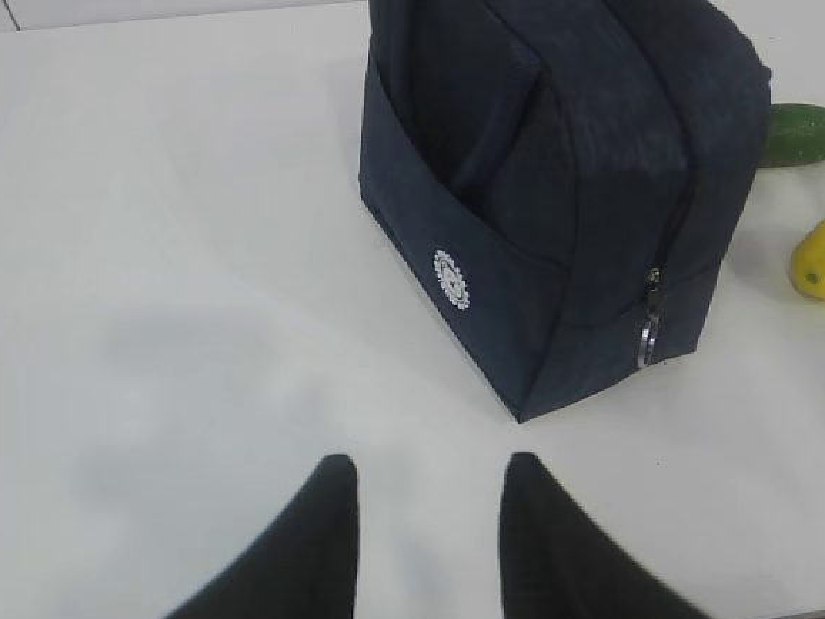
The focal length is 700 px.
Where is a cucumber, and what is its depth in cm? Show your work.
Position in the image: (807, 134)
Opposite edges: (803, 104), (803, 164)
Span in pixels = 164 - 104 = 60 px
Physical span ≈ 4.4 cm
Depth = focal length × physical span / span in pixels = 700 × 4.4 / 60 = 51.3 cm
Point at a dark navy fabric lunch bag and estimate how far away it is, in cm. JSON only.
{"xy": [563, 149], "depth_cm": 27.3}
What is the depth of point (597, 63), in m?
0.273
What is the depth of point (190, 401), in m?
0.403
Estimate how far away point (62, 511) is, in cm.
36.4
